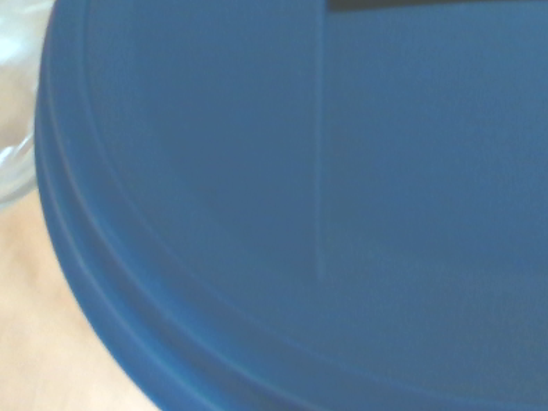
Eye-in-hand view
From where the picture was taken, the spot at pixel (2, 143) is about 40.0 centimeters away.
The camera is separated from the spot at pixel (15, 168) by 40.1 centimeters.
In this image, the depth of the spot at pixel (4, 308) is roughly 40.7 centimeters.
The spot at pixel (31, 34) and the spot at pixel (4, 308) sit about 13.2 centimeters from each other.
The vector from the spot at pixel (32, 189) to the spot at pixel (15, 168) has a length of 1.2 centimeters.
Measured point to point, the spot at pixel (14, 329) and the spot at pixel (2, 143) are 9.0 centimeters apart.
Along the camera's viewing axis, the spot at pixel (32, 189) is 40.5 centimeters out.
